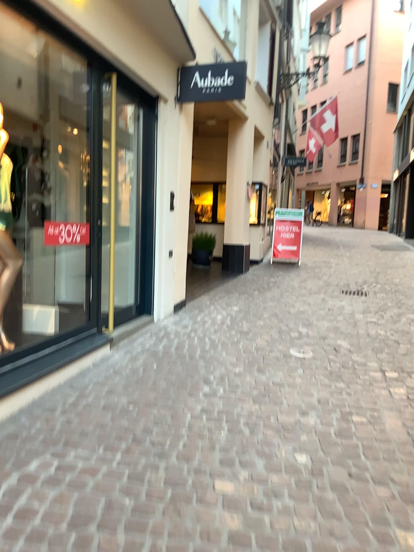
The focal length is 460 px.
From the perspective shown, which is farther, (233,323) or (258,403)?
(233,323)

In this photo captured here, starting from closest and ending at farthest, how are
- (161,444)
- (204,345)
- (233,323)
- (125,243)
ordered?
(161,444) → (204,345) → (125,243) → (233,323)

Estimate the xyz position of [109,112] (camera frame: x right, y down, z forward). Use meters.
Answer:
(-0.80, -1.30, 3.77)

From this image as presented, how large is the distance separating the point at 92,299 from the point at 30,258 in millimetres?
601

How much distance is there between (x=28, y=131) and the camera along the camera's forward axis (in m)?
3.40

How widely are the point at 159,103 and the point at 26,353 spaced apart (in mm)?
3032

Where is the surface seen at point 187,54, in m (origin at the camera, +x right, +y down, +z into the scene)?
(-0.19, -2.22, 4.68)

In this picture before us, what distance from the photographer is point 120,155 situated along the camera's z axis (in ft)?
13.2

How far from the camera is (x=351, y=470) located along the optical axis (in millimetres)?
2266

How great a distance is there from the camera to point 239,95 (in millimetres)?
4922

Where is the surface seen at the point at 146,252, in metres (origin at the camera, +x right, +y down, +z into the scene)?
(-0.62, -0.18, 4.76)

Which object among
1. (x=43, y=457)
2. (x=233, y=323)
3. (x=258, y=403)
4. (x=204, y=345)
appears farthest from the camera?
(x=233, y=323)

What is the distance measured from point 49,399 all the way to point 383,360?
2741mm

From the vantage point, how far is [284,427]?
2645 millimetres

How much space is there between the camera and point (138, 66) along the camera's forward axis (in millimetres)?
3891

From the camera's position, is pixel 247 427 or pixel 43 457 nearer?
pixel 43 457

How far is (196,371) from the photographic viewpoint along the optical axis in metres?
3.43

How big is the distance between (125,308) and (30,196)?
5.08 ft

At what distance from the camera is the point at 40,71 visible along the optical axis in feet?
11.7

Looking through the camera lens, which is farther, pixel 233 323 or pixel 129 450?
pixel 233 323

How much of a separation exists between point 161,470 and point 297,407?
1087 mm

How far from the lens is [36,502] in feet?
6.17

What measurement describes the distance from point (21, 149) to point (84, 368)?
1672 mm
